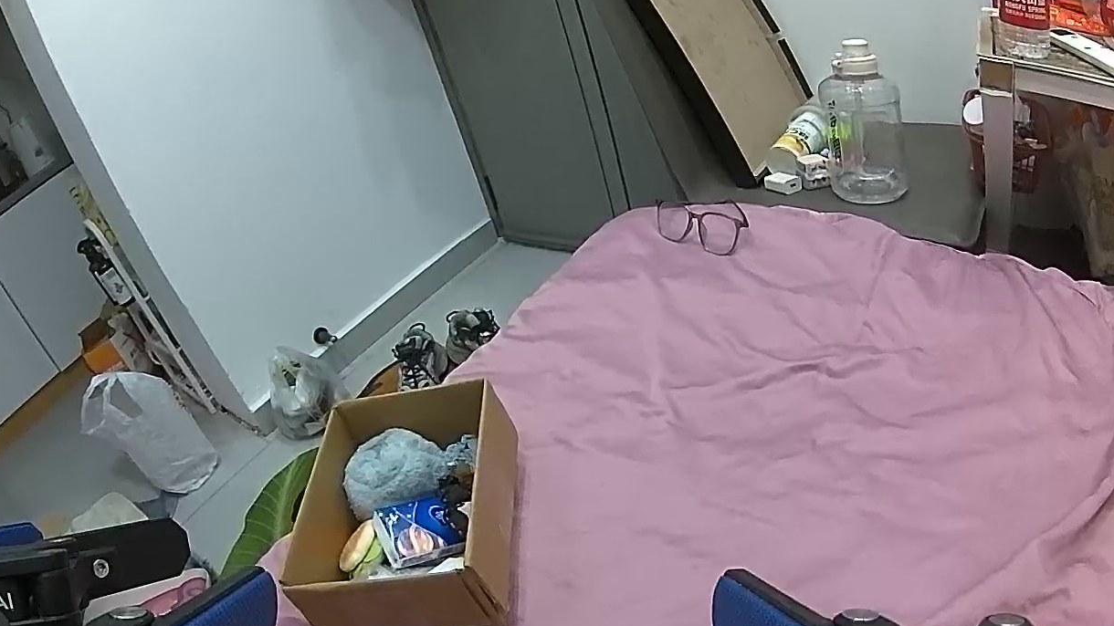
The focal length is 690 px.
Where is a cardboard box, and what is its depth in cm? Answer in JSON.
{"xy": [469, 599], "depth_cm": 46.3}
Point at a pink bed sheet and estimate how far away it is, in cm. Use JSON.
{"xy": [855, 413], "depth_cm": 53.0}
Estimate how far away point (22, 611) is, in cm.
13.2
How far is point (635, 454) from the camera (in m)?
0.589
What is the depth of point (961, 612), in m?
0.349
